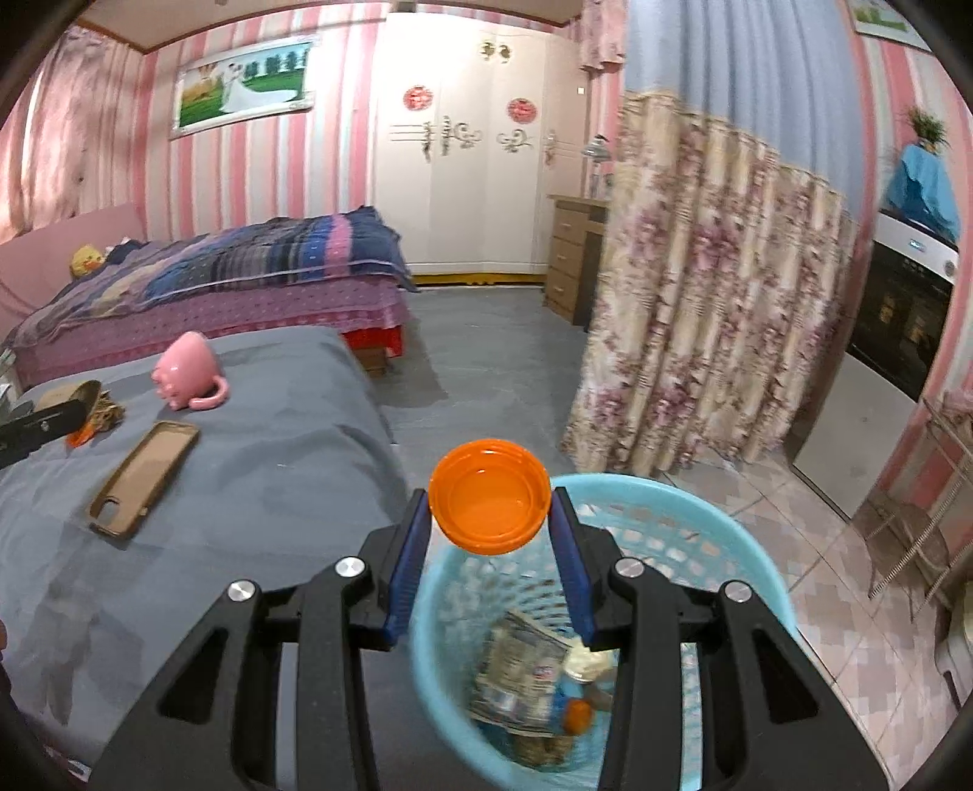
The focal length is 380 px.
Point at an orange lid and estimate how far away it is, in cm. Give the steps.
Pixel: (488, 487)
Endpoints: (472, 442), (509, 551)
Size in the image = sqrt((509 - 472)^2 + (551 - 442)^2) = 115 px
True size: about 4.0 cm
Depth = focal length * true size / size in the image = 380 * 4.0 / 115 = 13.2 cm
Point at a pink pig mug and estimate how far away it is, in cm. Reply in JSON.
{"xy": [187, 369], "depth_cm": 31.8}
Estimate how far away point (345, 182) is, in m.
2.525
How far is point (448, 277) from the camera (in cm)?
262.6
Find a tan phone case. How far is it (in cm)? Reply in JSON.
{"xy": [167, 437], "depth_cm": 27.8}
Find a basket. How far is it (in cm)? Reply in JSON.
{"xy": [684, 536], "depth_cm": 26.8}
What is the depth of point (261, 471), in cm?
26.8
